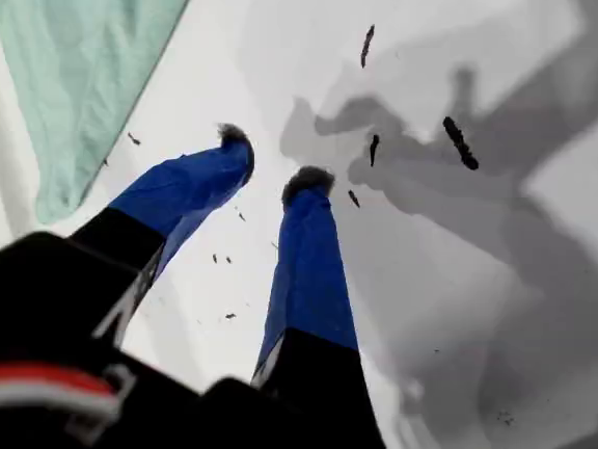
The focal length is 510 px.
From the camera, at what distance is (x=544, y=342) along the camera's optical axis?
220 millimetres

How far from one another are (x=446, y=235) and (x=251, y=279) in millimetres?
146

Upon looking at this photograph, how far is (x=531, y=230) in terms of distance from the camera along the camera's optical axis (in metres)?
0.213

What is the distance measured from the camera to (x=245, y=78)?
0.296m

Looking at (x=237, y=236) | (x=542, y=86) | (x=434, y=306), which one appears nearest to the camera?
(x=542, y=86)

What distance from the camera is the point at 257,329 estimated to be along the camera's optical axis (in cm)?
34.7

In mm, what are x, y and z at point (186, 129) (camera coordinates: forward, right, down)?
(345, -76, -65)

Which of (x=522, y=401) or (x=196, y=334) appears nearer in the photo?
(x=522, y=401)

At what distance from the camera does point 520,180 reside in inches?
8.32

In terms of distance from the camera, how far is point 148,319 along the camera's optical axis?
0.445 meters

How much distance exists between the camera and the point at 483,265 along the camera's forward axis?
23.0 cm

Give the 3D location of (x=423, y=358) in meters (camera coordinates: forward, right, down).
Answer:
(0.263, 0.064, 0.069)

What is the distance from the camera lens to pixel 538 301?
0.716 ft

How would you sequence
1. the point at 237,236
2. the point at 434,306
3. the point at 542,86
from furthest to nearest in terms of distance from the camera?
1. the point at 237,236
2. the point at 434,306
3. the point at 542,86

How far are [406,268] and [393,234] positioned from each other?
0.018m

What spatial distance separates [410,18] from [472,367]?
163mm

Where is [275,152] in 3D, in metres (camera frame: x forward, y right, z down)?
(0.295, -0.014, -0.042)

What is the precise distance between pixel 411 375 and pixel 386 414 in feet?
0.111

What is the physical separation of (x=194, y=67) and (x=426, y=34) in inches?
6.21

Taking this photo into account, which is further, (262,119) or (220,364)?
(220,364)

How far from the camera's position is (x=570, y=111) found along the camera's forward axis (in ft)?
0.638

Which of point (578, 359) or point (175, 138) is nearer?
point (578, 359)

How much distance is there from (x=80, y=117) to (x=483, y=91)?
34.3cm
